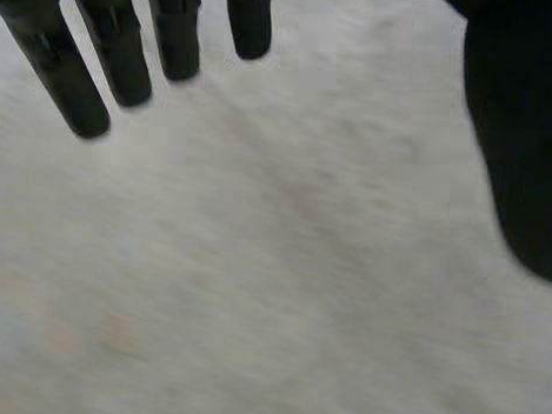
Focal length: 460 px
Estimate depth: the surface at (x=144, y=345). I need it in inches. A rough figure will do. Close to 20 in.
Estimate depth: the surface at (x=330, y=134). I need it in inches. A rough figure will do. Close to 25 in.
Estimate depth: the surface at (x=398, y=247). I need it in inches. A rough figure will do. Close to 23 in.
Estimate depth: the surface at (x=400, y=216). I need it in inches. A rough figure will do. Close to 24 in.
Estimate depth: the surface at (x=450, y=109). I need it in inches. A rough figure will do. Close to 27 in.
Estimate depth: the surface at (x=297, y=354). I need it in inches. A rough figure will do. Close to 21 in.
